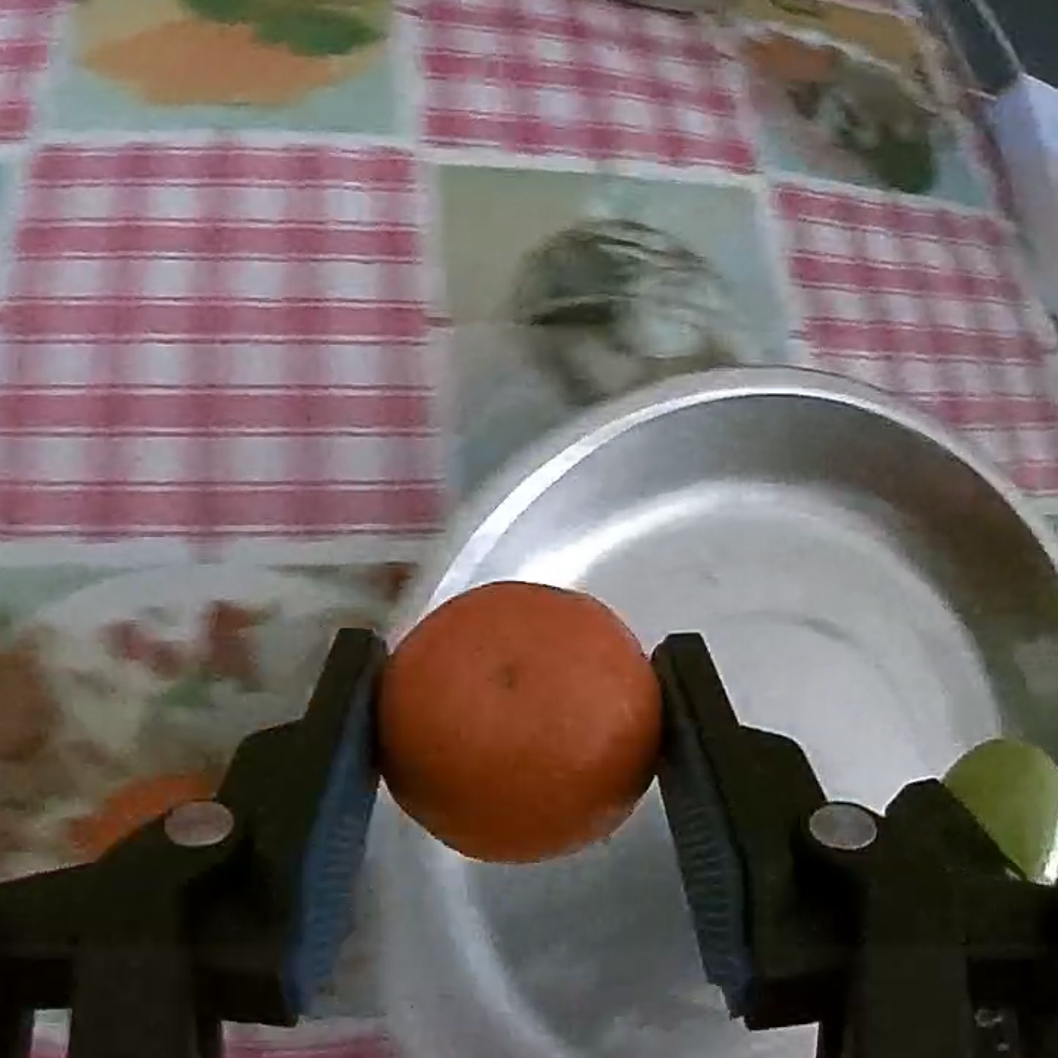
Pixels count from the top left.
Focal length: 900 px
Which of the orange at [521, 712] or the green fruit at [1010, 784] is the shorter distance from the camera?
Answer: The orange.
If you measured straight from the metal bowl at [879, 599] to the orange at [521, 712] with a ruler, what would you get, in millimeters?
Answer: Approx. 195mm.
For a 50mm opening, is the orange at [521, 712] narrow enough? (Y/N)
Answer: Y.
